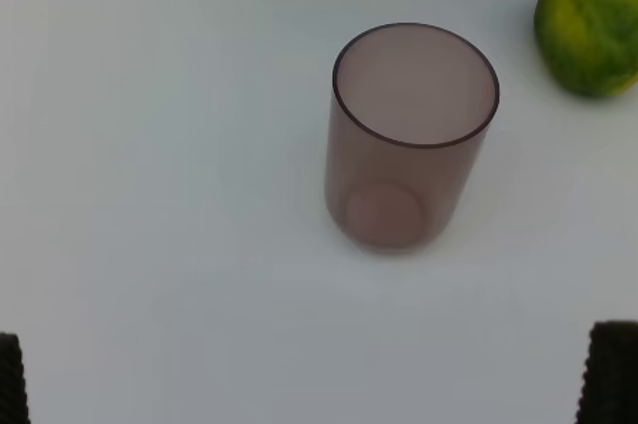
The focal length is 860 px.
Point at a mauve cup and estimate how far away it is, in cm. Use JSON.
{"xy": [416, 91], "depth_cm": 36.8}
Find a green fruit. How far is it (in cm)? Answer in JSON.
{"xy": [594, 17], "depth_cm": 43.1}
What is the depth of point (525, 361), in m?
0.376
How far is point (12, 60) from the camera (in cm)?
47.9
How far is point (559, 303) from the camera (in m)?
0.393
